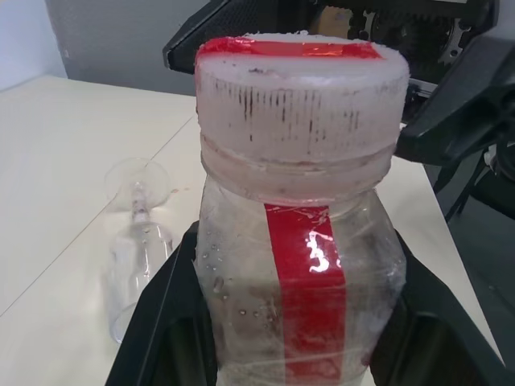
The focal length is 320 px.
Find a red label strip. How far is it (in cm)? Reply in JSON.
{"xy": [310, 273], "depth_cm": 5.6}
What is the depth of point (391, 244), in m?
0.062
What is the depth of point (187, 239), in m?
0.074
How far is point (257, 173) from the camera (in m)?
0.055
